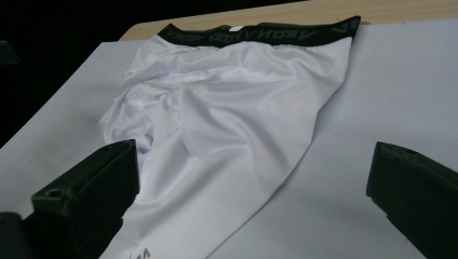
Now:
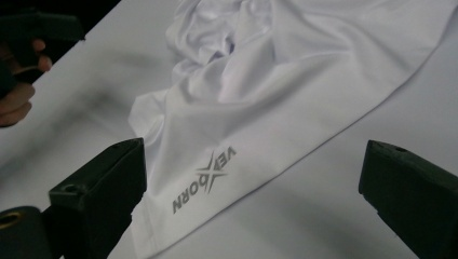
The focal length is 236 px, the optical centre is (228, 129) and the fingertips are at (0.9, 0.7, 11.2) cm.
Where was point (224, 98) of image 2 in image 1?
[140, 199]
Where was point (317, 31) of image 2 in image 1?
[219, 128]
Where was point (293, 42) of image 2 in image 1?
[200, 139]
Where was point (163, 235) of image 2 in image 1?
out of view
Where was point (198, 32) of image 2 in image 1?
[123, 127]
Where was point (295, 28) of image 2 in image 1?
[200, 127]
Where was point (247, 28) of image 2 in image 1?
[164, 124]
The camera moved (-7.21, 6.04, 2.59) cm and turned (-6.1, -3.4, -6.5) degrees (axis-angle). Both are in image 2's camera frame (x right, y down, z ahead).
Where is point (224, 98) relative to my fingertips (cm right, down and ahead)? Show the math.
Same point in image 1: (140, 199)
Lens distortion: small
Without the rotation = (140, 199) rotated by (6.1, 3.4, 6.5) degrees = (152, 162)
Disparity in x = 152 − 224 = -72 px
Pixels from centre = 152 − 228 = -76 px
Depth = (focal length × move right − pixels from centre × move ahead) / disparity = (236 × (-7.21) − (-76) × 2.59) / (-72) = (-1701.56 − (-196.84)) / (-72) = -1504.72 / (-72) = 20.9 cm
Right of the camera = (x − centre x) × depth / focal length = (224 − 228) × 20.9 / 236 = -0.4 cm
Down from the camera = (y − centre y) × depth / focal length = (98 − 129) × 20.9 / 236 = -2.7 cm
From the fingertips = (right, down, depth) − fingertips = (-0.4, -2.7, 20.9) − (0.9, 0.7, 11.2) = (-1.3, -3.4, 9.7) cm
Would the fingertips close on that exact spot? no
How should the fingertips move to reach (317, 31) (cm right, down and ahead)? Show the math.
Same point in image 1: (219, 128)
Lens distortion: small
Without the rotation = (219, 128) rotated by (6.1, 3.4, 6.5) degrees = (235, 103)
Disparity in x = 235 − 317 = -82 px
Pixels from centre = 235 − 228 = 7 px
Depth = (focal length × move right − pixels from centre × move ahead) / disparity = (236 × (-7.21) − 7 × 2.59) / (-82) = (-1701.56 − 18.13) / (-82) = -1719.69 / (-82) = 21.0 cm
Right of the camera = (x − centre x) × depth / focal length = (317 − 228) × 21.0 / 236 = 7.9 cm
Down from the camera = (y − centre y) × depth / focal length = (31 − 129) × 21.0 / 236 = -8.7 cm
From the fingertips = (right, down, depth) − fingertips = (7.9, -8.7, 21.0) − (0.9, 0.7, 11.2) = (7.0, -9.4, 9.8) cm
Would the fingertips close on that exact spot? no
